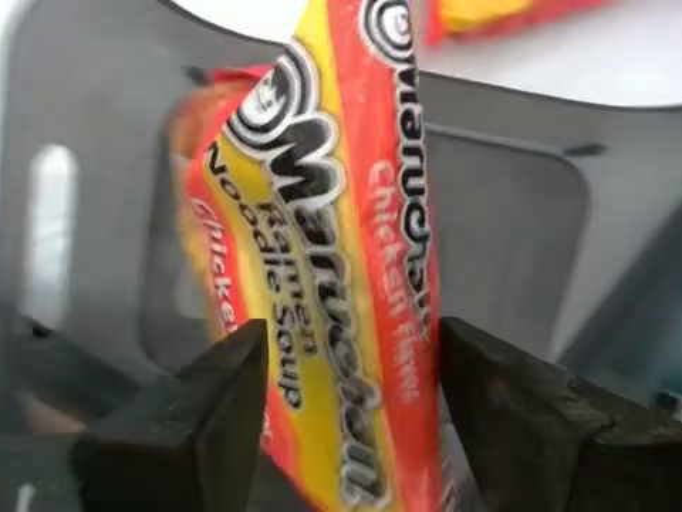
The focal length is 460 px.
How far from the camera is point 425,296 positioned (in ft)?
0.306

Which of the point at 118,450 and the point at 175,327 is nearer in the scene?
the point at 118,450

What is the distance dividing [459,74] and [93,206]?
16.0 cm

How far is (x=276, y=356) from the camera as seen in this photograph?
11.0 cm

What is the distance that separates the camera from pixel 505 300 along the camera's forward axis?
21.0 cm

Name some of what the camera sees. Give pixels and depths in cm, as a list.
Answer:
- orange-yellow Maruchan chicken packet (334, 285): 9.1 cm

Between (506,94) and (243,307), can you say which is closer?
(243,307)

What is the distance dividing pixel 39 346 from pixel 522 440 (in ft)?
0.659

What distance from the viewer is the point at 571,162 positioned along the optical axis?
20.2 cm

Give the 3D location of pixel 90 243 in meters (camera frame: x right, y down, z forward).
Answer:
(-0.106, -0.005, 0.187)

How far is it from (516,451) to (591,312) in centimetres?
16.7

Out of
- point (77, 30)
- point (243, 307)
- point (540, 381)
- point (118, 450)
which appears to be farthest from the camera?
point (77, 30)

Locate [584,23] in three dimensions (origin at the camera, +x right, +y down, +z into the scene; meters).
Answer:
(0.098, -0.094, 0.192)

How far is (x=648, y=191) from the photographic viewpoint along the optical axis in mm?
208

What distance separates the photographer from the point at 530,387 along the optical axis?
0.232ft

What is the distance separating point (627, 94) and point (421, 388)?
0.173 m

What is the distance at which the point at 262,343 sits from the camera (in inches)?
3.75

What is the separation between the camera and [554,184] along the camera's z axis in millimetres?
202
